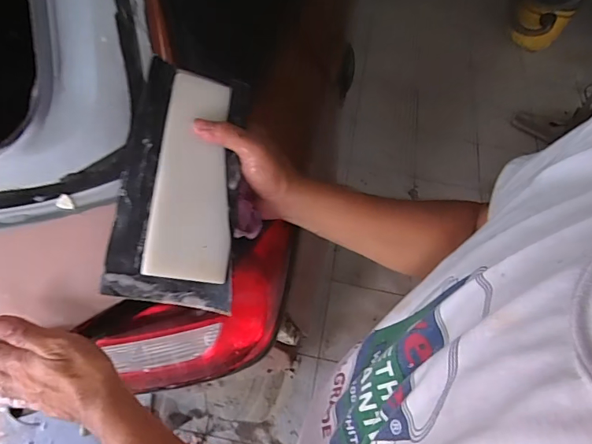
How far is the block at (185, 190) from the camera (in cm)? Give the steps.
Endpoints: (213, 80), (181, 280)
Physical span: about 19.6 cm
Span in the image = sqrt((213 - 181)^2 + (280 - 80)^2) = 203 px
Focal length: about 450 px
Distance = focal length * physical span / span in the image = 450 * 19.6 / 203 = 43.4 cm
